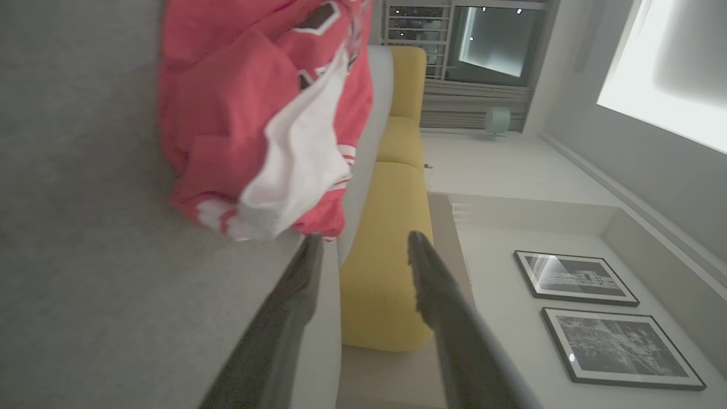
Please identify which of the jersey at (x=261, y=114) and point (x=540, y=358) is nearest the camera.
the jersey at (x=261, y=114)
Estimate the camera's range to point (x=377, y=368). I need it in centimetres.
approx. 98.9 centimetres
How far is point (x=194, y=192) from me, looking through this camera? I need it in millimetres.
approx. 115 millimetres
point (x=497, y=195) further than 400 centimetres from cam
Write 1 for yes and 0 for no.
0
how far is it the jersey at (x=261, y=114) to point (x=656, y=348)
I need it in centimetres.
approx. 203.9 centimetres
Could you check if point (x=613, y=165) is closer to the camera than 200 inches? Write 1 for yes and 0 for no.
1
